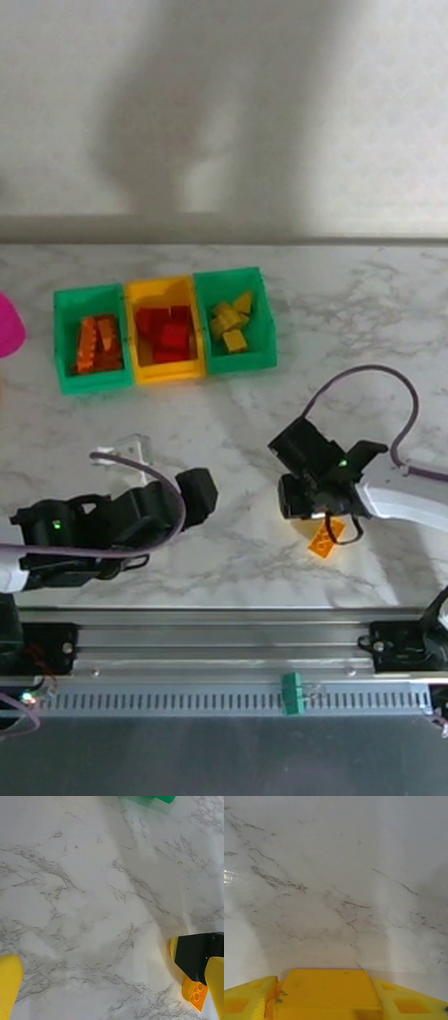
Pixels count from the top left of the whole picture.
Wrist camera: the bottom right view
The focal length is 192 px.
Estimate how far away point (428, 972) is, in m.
0.10
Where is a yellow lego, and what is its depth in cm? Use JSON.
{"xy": [326, 993], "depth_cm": 7.8}
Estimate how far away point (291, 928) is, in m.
0.10
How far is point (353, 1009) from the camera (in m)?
0.07
